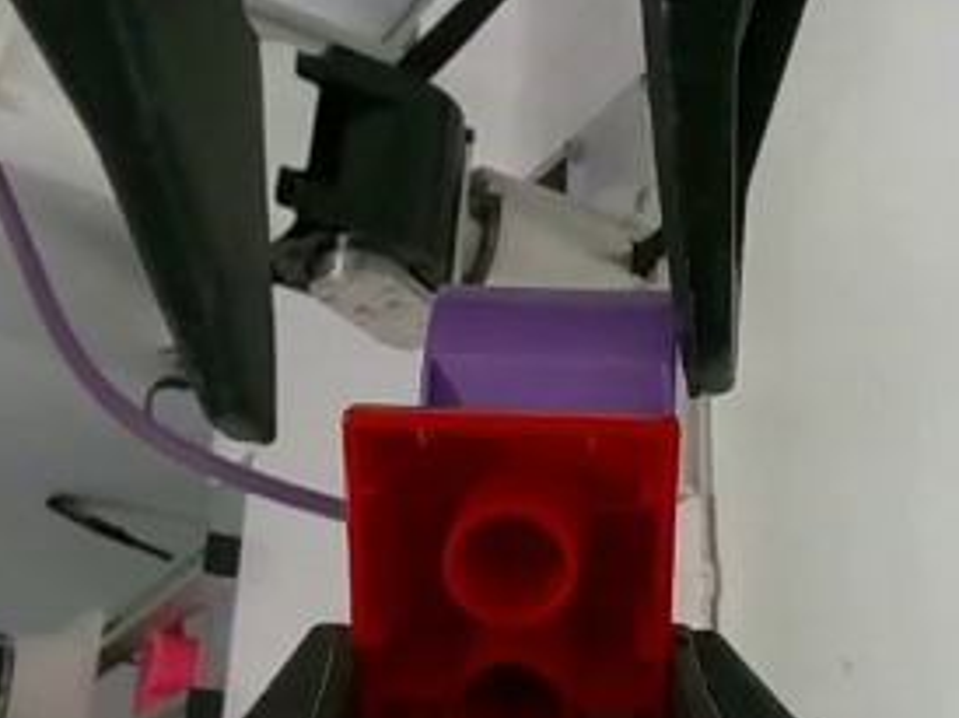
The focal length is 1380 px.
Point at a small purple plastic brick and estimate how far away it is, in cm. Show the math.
Position in the image: (509, 348)
Endpoints: (428, 350), (673, 350)
Size in the image = 673 - 428 = 245 px
Physical size ≈ 3.0 cm
Distance = focal length × physical size / size in the image = 1380 × 3.0 / 245 = 16.9 cm
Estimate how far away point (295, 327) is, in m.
0.942
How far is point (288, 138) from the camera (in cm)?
46.2
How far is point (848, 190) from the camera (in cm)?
47.0
